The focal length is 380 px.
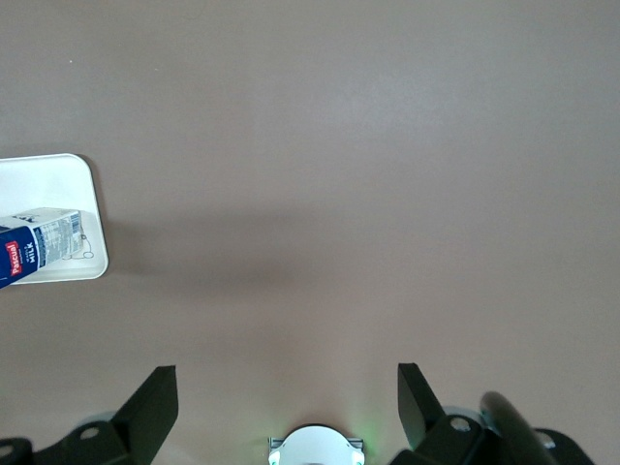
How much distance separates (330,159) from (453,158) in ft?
0.655

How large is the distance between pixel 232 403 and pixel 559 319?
0.622 meters

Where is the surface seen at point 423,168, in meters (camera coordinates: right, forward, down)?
(0.182, 0.612, -0.108)

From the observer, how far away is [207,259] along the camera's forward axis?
2.158 ft

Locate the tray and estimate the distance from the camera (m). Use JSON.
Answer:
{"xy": [53, 184], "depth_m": 0.628}

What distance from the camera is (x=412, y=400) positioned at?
125 mm

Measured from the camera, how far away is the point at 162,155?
2.034 feet

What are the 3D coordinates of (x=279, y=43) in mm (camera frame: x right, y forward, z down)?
(-51, 576, -295)

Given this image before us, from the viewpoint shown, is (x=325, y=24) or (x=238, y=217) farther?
(x=238, y=217)

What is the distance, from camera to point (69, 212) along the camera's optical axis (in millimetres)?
623

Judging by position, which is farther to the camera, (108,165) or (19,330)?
(19,330)

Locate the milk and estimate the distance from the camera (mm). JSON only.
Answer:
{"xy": [34, 247], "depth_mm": 541}

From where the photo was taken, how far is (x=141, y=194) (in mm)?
635

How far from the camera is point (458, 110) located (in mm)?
590

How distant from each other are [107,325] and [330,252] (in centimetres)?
43.8

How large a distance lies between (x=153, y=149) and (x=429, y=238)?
486mm

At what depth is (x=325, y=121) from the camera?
600 millimetres

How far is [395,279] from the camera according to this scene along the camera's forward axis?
65.5 centimetres

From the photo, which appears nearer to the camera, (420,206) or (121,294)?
(420,206)
